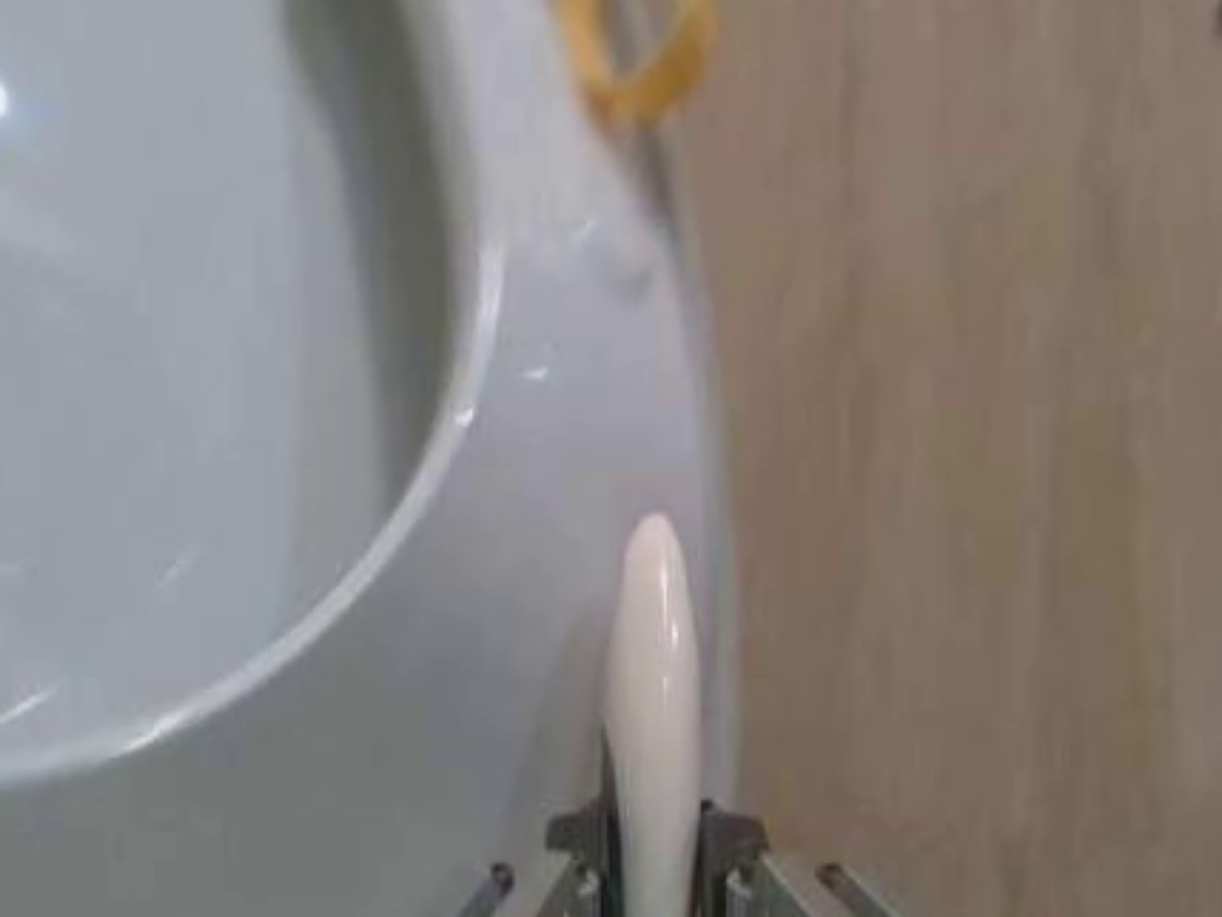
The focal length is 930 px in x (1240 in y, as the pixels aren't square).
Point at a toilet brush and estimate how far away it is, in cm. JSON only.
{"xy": [650, 699], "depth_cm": 18.8}
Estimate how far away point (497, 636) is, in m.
0.212
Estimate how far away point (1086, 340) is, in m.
0.486
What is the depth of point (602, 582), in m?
0.236
